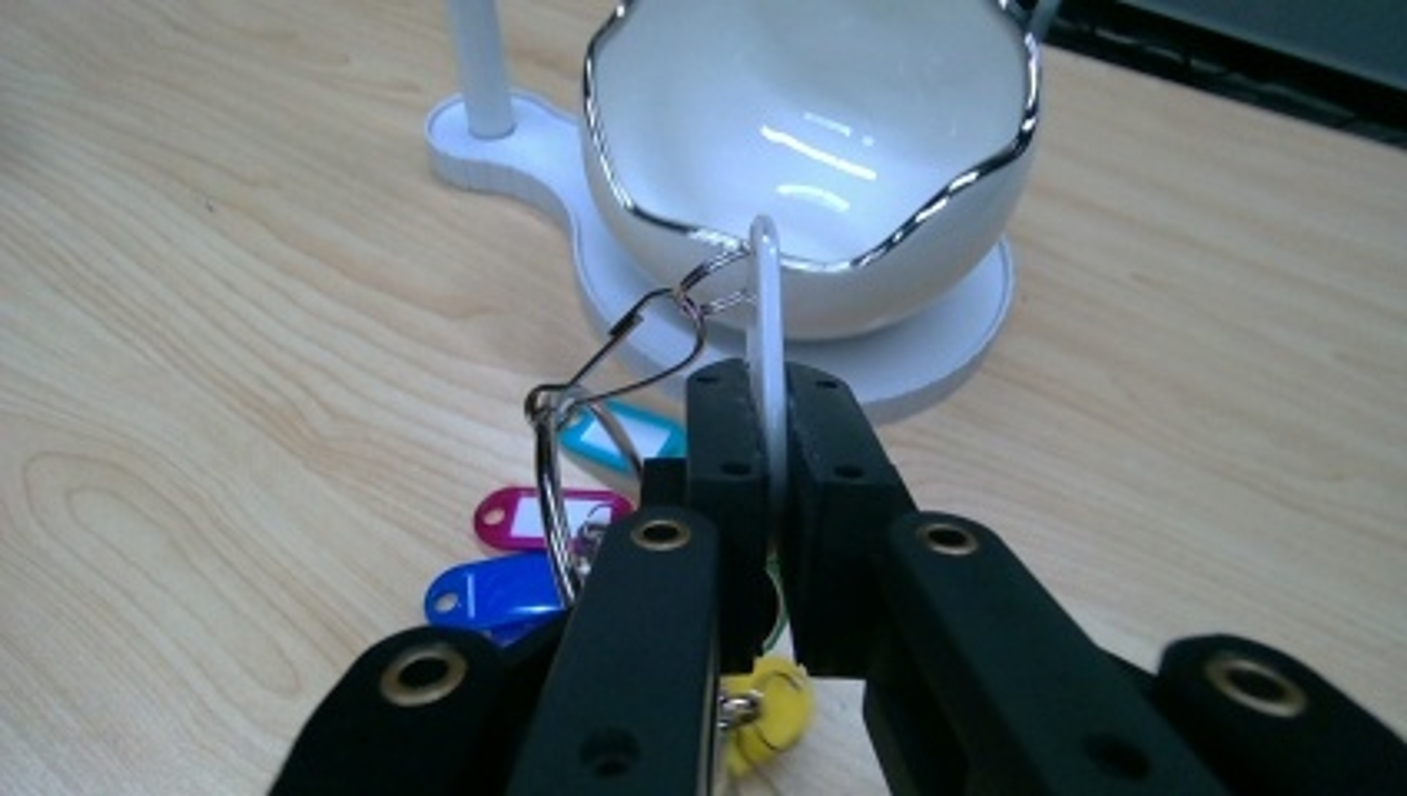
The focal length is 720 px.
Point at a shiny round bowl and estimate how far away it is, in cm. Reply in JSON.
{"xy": [827, 114], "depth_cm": 26.6}
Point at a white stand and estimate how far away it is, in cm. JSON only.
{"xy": [506, 147], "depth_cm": 30.8}
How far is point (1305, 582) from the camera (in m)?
0.214
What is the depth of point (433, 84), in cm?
36.1
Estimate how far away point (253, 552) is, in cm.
20.8
